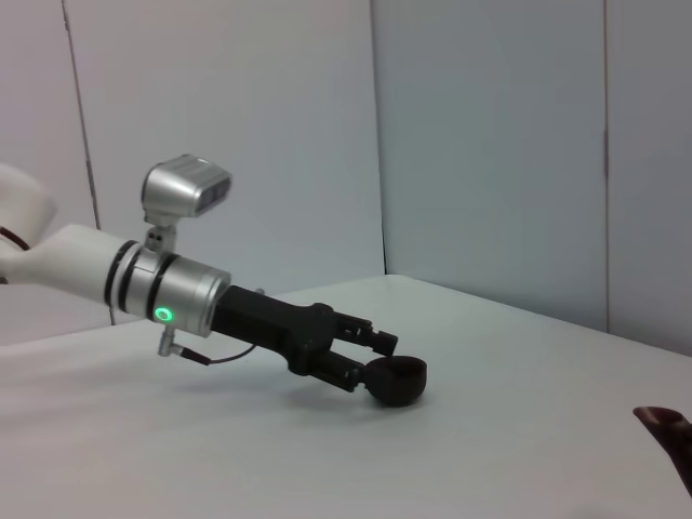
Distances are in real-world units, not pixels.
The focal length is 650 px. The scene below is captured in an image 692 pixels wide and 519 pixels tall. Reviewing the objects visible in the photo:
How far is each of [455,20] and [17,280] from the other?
0.57 metres

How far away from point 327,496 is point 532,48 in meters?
0.53

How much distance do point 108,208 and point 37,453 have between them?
392 millimetres

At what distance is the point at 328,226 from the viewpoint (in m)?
0.96

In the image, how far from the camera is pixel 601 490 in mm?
393

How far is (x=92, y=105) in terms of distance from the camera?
30.97 inches

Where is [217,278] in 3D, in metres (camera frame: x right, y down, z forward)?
(-0.109, 0.014, 0.527)

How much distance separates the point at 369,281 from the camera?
3.227 ft

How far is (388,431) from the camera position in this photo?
0.49m

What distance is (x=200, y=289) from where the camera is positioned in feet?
1.69

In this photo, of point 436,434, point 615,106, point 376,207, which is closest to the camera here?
point 436,434

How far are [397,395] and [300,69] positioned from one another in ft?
1.79

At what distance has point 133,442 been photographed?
49.8 cm

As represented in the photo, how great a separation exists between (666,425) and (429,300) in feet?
1.83

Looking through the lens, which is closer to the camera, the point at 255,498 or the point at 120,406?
the point at 255,498

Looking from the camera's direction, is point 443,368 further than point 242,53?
No

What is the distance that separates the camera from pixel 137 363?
2.221ft

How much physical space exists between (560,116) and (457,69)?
172mm

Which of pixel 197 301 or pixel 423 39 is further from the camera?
pixel 423 39

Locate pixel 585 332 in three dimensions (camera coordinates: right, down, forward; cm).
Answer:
(23.9, 7.4, 67.9)

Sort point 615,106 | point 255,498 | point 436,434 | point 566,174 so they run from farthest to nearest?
point 566,174, point 615,106, point 436,434, point 255,498

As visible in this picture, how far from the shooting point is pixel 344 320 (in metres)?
0.58

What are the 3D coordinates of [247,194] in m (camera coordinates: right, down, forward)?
(-0.145, -0.092, 0.894)
